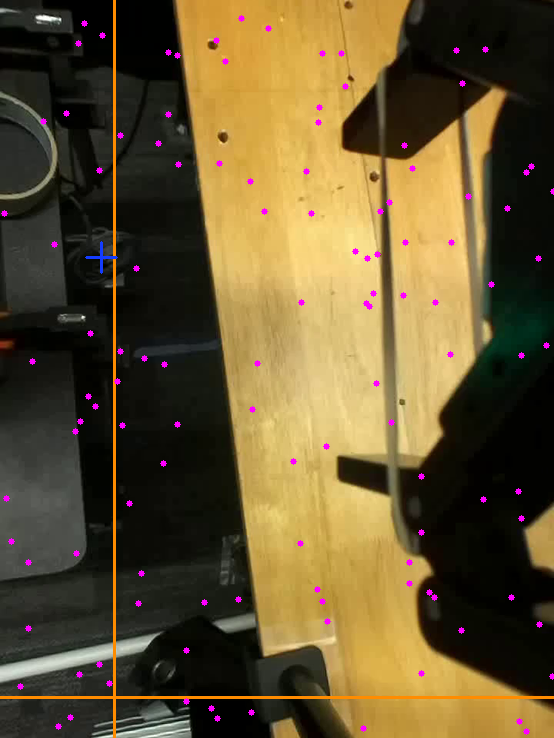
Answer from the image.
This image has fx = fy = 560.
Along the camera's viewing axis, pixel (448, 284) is 49.4 cm out.
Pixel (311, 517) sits 43.8 cm from the camera.
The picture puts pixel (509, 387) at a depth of 8.2 cm.
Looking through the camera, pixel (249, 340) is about 45.2 cm away.
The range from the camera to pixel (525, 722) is 44.4 cm.
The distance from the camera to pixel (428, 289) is 49.0 cm.
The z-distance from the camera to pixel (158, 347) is 119.5 cm.
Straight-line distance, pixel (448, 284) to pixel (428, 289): 2.0 cm.
